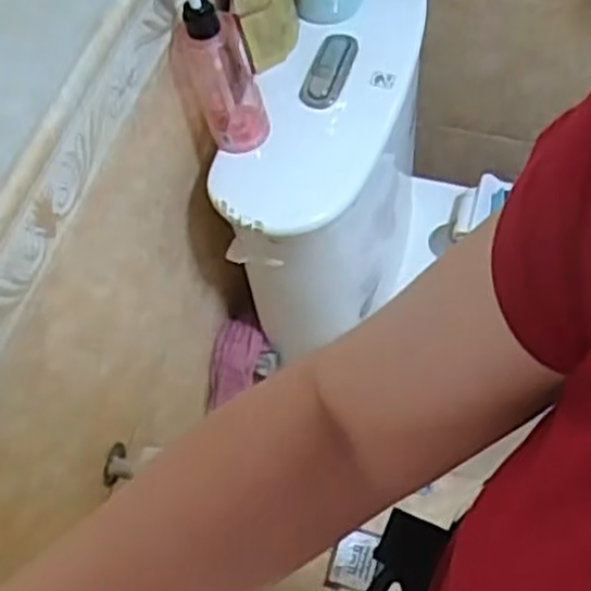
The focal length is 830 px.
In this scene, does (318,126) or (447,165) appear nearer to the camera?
(318,126)

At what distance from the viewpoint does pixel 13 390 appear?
64.1 centimetres

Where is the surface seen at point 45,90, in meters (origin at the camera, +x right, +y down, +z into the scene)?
(-0.173, -0.142, 0.591)

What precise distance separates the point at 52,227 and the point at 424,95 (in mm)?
995

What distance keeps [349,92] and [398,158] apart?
0.330 meters

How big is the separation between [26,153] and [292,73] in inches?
14.75

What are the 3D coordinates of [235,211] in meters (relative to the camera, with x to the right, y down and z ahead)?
(-0.059, -0.082, 0.819)

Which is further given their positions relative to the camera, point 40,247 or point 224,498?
point 40,247

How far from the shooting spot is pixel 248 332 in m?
1.093

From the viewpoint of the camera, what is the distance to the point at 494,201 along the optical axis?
1.210m

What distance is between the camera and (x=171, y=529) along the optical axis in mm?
327

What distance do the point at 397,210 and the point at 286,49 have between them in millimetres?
368

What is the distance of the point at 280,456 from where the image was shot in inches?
13.41

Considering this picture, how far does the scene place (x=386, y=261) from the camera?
1204mm

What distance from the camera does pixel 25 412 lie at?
66.3 cm

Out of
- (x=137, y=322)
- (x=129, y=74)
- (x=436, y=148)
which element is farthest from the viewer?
(x=436, y=148)

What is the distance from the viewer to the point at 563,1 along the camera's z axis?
3.917ft

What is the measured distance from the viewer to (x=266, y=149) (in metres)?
0.853

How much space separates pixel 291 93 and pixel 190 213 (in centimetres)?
17.8

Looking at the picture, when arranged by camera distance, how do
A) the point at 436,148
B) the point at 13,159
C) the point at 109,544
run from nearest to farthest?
the point at 109,544 < the point at 13,159 < the point at 436,148

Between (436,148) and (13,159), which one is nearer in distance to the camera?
(13,159)

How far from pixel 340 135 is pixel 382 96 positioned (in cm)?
6.3

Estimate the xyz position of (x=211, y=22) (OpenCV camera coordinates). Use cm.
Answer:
(-7.2, -23.5, 72.4)
